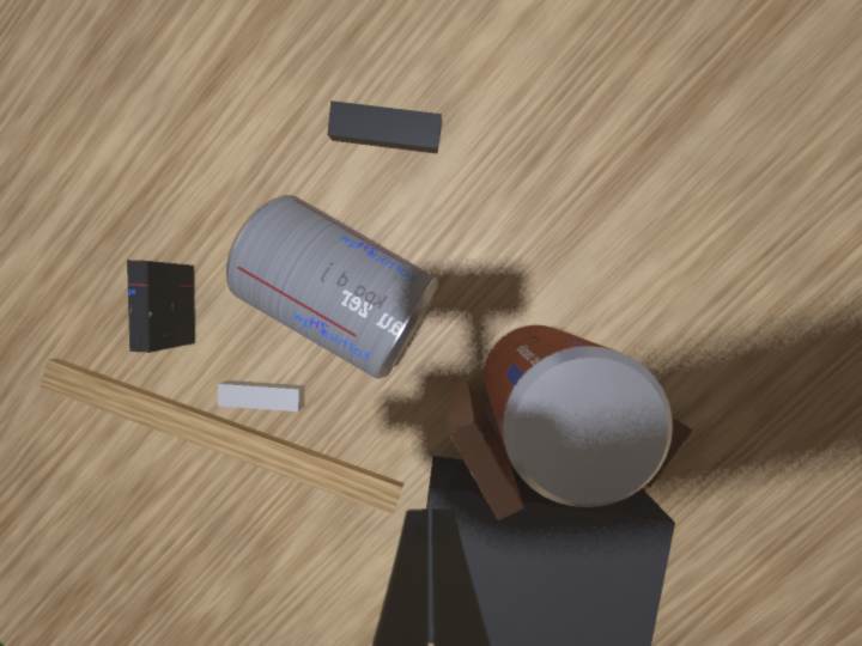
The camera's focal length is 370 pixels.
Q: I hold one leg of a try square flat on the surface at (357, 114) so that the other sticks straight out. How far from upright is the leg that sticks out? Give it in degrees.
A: ~0°
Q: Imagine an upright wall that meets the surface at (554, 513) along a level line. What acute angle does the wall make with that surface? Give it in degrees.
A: ~90°
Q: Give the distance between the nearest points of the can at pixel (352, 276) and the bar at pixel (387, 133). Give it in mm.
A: ~53 mm
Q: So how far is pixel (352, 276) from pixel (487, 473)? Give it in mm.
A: ~127 mm
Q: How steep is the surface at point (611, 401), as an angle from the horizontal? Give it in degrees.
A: ~0°
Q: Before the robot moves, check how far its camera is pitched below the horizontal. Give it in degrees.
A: ~84°
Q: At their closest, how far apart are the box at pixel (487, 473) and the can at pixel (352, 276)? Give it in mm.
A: ~44 mm
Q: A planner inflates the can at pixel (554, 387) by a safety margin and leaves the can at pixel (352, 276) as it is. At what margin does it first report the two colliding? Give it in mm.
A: ~54 mm
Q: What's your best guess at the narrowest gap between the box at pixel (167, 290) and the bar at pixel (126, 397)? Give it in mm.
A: ~45 mm
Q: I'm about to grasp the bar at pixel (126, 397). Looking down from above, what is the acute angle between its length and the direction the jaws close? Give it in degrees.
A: ~19°
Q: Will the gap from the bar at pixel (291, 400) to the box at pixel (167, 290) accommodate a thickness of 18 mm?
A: yes
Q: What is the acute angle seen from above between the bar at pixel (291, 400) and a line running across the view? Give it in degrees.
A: ~3°
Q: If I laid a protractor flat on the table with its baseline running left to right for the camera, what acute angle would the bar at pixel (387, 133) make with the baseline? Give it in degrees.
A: ~8°
